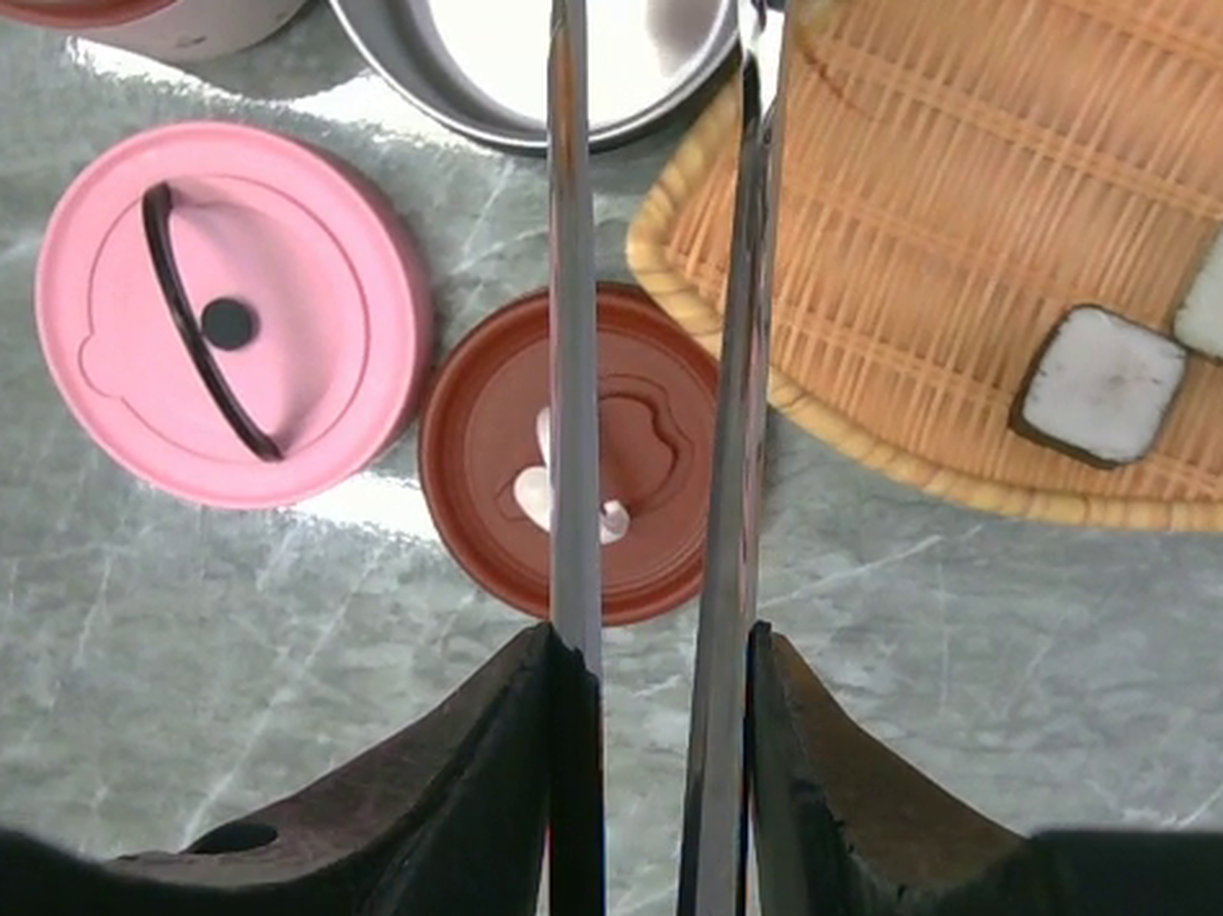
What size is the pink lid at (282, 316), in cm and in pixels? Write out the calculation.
True size ≈ 12.4 cm
Edge pixels: (39, 316), (429, 316)
Size in pixels = 429 − 39 = 390 px
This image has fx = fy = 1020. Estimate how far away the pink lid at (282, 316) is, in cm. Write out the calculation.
Distance = focal length × true size / size in pixels = 1020 × 12.4 / 390 = 32.4 cm
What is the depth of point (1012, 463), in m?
0.330
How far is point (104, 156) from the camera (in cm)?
30.6
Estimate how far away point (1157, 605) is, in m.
0.362
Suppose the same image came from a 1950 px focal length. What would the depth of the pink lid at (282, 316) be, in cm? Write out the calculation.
Distance = focal length × true size / size in pixels = 1950 × 12.4 / 390 = 62.0 cm
